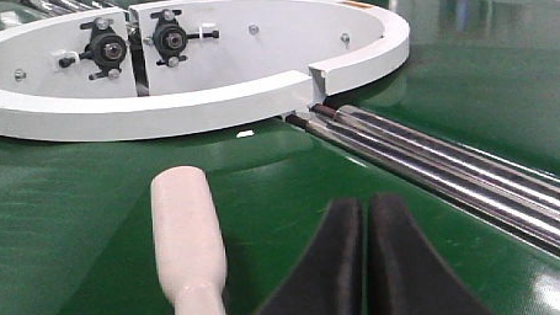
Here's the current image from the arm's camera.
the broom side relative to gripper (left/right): left
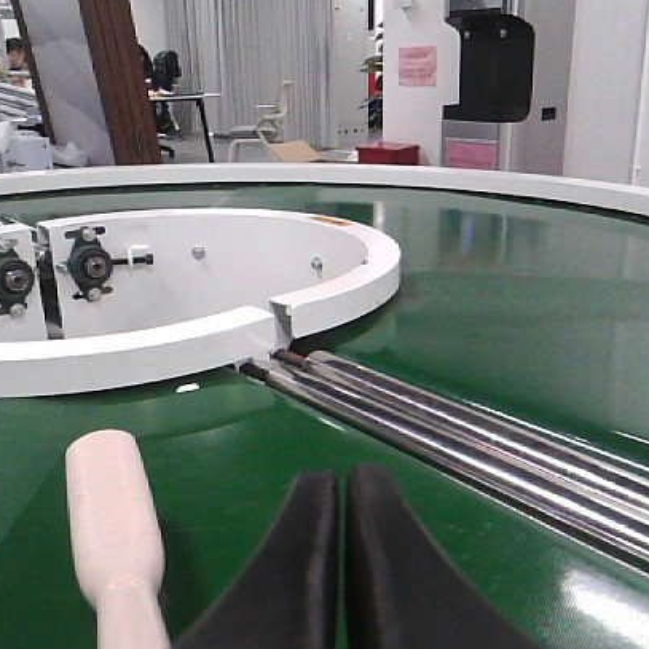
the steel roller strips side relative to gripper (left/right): right
